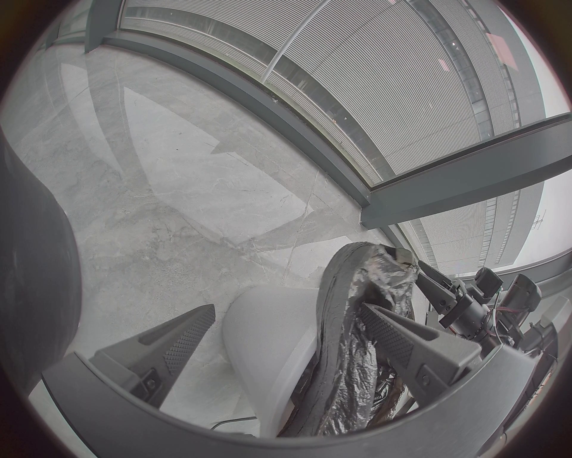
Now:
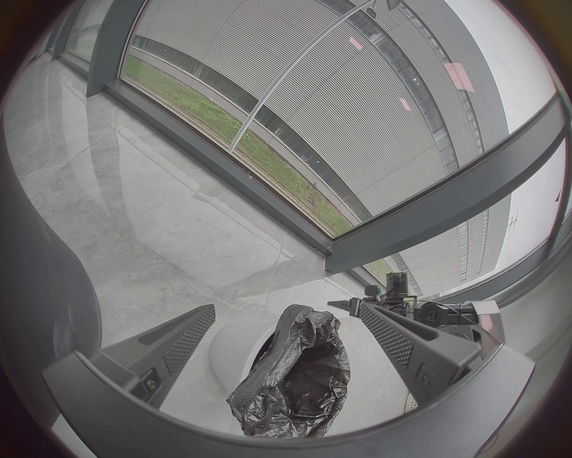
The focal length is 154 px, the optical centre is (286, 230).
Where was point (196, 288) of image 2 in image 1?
[199, 229]
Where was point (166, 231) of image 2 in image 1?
[163, 158]
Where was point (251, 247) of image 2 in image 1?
[275, 182]
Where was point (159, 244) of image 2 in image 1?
[154, 174]
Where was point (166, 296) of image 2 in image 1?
[159, 240]
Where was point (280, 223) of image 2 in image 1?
[311, 160]
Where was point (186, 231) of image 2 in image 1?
[190, 158]
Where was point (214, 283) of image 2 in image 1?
[224, 223]
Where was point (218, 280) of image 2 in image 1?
[230, 219]
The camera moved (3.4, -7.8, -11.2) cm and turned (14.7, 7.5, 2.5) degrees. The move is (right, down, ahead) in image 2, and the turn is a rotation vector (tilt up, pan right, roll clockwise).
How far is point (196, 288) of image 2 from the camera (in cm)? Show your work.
In image 1: (199, 229)
Lens distortion: too large to triangulate
Estimated depth ≈ 35.3 cm
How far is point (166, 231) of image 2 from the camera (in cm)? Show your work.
In image 1: (163, 158)
Lens distortion: too large to triangulate
Estimated depth ≈ 35.5 cm
